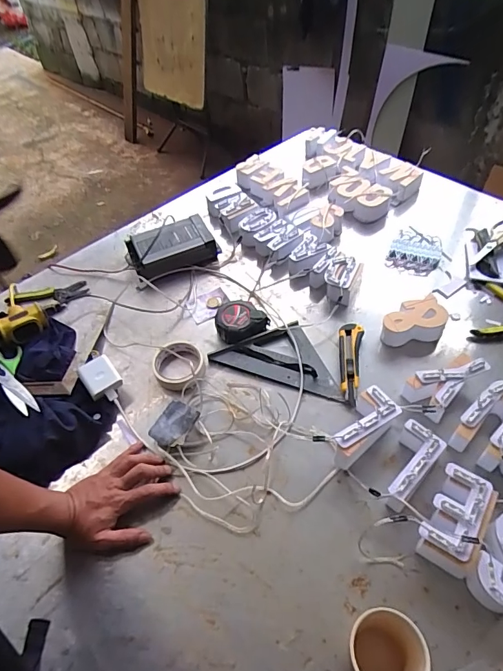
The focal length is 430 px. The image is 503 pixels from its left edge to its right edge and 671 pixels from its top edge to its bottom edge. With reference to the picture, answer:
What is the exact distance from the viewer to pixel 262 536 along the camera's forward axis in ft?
1.907

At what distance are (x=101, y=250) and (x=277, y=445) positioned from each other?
25.77 inches

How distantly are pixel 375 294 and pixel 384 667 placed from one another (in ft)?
1.979

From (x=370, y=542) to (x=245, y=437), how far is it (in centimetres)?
22.5

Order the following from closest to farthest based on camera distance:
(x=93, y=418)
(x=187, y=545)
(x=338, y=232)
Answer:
(x=187, y=545) < (x=93, y=418) < (x=338, y=232)

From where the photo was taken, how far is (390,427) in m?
0.666

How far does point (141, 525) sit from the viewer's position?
602 mm

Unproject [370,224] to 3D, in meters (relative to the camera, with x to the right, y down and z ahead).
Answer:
(0.285, -0.267, 1.031)

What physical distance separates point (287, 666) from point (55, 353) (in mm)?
580

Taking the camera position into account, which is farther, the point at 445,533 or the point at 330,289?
the point at 330,289

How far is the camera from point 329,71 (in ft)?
6.884

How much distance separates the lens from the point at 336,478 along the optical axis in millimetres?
628

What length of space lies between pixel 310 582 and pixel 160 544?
0.202 meters

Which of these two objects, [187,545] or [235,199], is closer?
[187,545]

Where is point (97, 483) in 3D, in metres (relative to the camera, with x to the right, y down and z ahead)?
(-0.217, 0.208, 0.605)

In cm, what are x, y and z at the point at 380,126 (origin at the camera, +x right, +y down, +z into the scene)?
(54.2, -88.1, 179.4)

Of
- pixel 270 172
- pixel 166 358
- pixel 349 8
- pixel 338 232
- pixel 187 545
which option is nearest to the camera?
pixel 187 545

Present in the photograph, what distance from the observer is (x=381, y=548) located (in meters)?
0.569

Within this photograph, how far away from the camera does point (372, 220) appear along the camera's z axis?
1.024m

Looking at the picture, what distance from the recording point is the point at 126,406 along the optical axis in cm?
73.8

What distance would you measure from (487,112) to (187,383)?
1.578 metres

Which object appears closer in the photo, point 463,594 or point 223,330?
point 463,594

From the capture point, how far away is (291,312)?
84.4 cm
